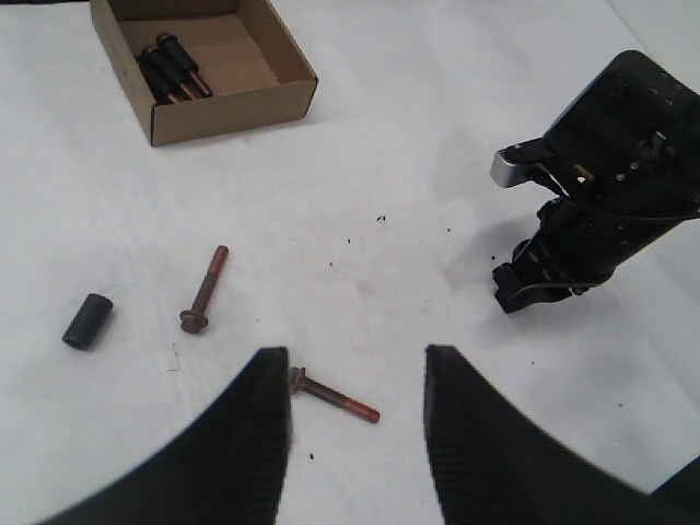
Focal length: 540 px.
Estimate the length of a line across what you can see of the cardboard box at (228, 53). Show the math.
Actual size ~ 15.9 cm
Edges: (117, 74), (293, 41)
Size in pixels = sqrt((293 - 117)**2 + (74 - 41)**2) = 179 px
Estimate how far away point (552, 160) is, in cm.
39.2
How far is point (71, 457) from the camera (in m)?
0.33
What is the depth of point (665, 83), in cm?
34.6
